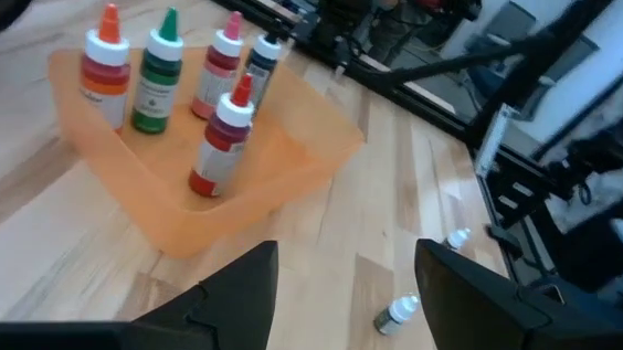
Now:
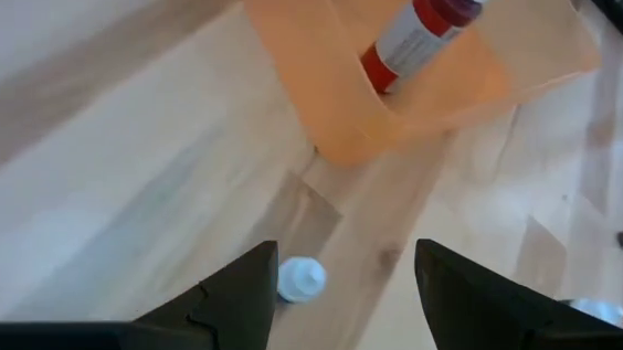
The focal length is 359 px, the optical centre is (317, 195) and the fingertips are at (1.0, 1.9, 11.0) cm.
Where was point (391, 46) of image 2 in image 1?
[202, 165]
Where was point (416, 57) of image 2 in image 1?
[220, 167]
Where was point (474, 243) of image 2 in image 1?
[311, 288]
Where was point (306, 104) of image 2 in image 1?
[142, 220]
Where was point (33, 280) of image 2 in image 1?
out of view
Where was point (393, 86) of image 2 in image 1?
[217, 190]
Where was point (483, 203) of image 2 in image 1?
[313, 256]
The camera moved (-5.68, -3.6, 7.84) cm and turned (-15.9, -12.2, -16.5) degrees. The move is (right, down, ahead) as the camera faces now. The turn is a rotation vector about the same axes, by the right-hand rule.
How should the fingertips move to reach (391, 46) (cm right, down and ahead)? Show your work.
Same point in image 1: (202, 165)
Lens distortion: small
Without the rotation = (202, 165) rotated by (15.9, 12.2, 16.5) degrees = (304, 42)
Disparity in x = 304 − 391 = -87 px
Pixels from centre = 304 − 317 = -13 px
Depth = (focal length × move right − pixels from centre × move ahead) ÷ disparity = (359 × (-5.68) − (-13) × 7.84) ÷ (-87) = (-2039.12 − (-101.92)) ÷ (-87) = -1937.2 ÷ (-87) = 22.3 cm
Right of the camera = (x − centre x) × depth ÷ focal length = (391 − 317) × 22.3 ÷ 359 = 4.6 cm
Down from the camera = (y − centre y) × depth ÷ focal length = (46 − 195) × 22.3 ÷ 359 = -9.3 cm
From the fingertips = (right, down, depth) − fingertips = (4.6, -9.3, 22.3) − (1.0, 1.9, 11.0) = (3.6, -11.2, 11.3) cm
Is that point where the fingertips would close? no
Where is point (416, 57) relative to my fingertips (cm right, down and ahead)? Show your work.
Same point in image 1: (220, 167)
Lens distortion: small
Without the rotation = (220, 167) rotated by (15.9, 12.2, 16.5) degrees = (321, 48)
Disparity in x = 321 − 416 = -95 px
Pixels from centre = 321 − 317 = 4 px
Depth = (focal length × move right − pixels from centre × move ahead) ÷ disparity = (359 × (-5.68) − 4 × 7.84) ÷ (-95) = (-2039.12 − 31.36) ÷ (-95) = -2070.48 ÷ (-95) = 21.8 cm
Right of the camera = (x − centre x) × depth ÷ focal length = (416 − 317) × 21.8 ÷ 359 = 6.0 cm
Down from the camera = (y − centre y) × depth ÷ focal length = (57 − 195) × 21.8 ÷ 359 = -8.4 cm
From the fingertips = (right, down, depth) − fingertips = (6.0, -8.4, 21.8) − (1.0, 1.9, 11.0) = (5.0, -10.3, 10.8) cm
Is that point where the fingertips would close? no
